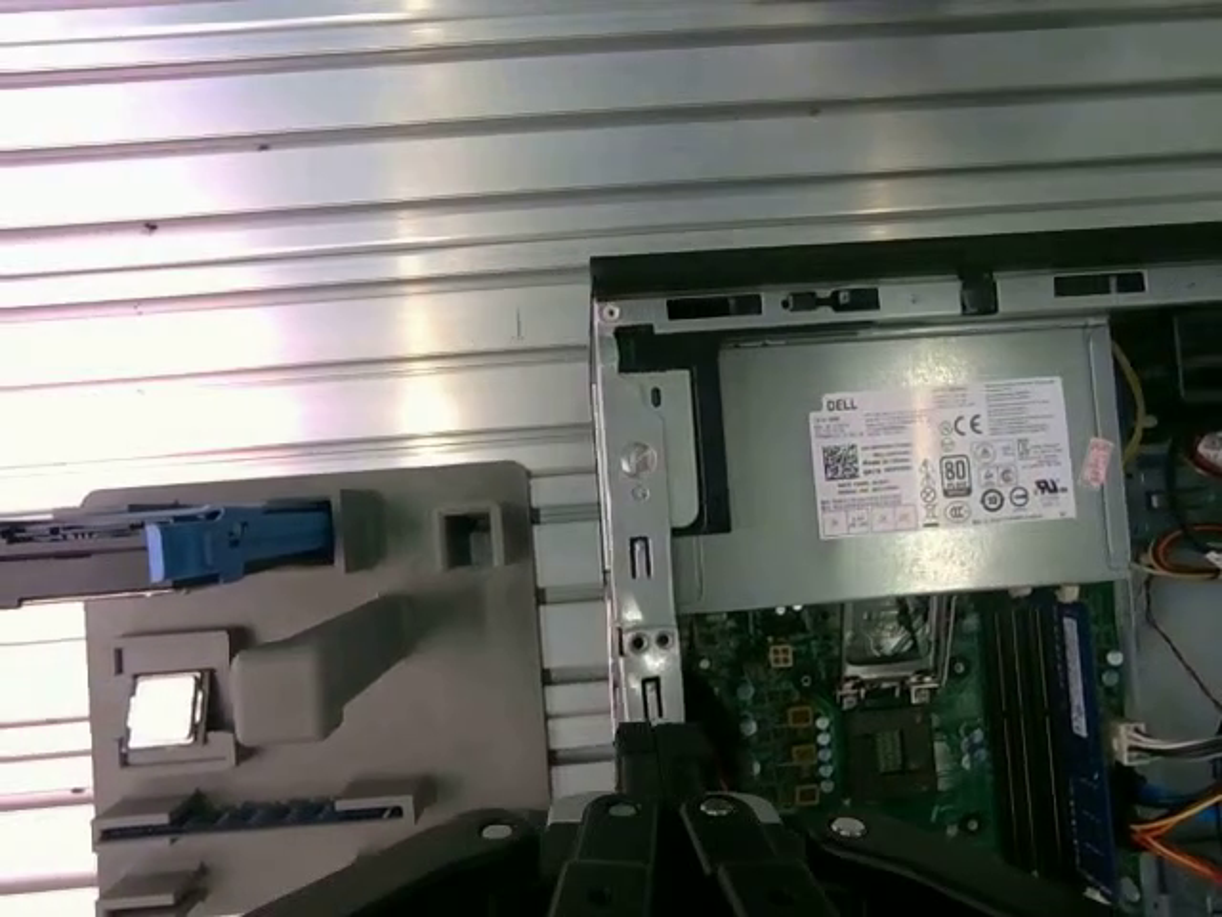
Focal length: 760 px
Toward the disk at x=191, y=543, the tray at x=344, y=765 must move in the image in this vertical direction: up.
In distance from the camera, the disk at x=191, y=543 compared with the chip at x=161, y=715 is closer.
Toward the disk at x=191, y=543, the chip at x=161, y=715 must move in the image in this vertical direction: up.
